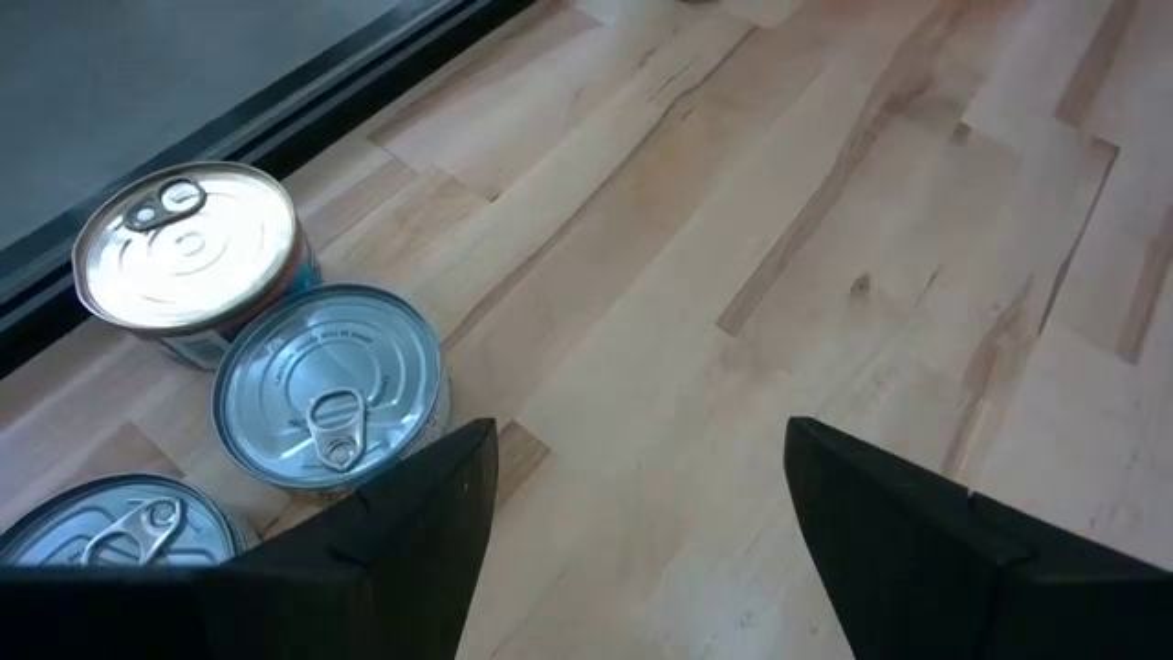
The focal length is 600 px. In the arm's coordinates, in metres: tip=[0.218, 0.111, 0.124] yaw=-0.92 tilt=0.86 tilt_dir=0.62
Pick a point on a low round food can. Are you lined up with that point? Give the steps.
Low round food can: at (132, 519)
Where the gripper would land if lowered vertically: (605, 559)
Error right in the picture ≈ -0.164 m
Error up in the picture ≈ 0.006 m
Picture right, in the arm's axes = (cos(yaw), sin(yaw)) = (cos(-0.92), sin(-0.92)) = (0.606, -0.796)
Picture up, in the arm's axes = (-sin(yaw), cos(yaw)) = (0.796, 0.606)
Move = error right · picture right + error up · picture up = -0.164 · (0.606, -0.796) + 0.006 · (0.796, 0.606) = (-0.095, 0.134) m
Target = tip + move = (0.218, 0.111) + (-0.095, 0.134) = (0.123, 0.245) m
Distance to move = √((-0.095)² + 0.134²) = 0.164 m
Lined up (within 0.02 m)? 0.164 ≥ 0.02, so no
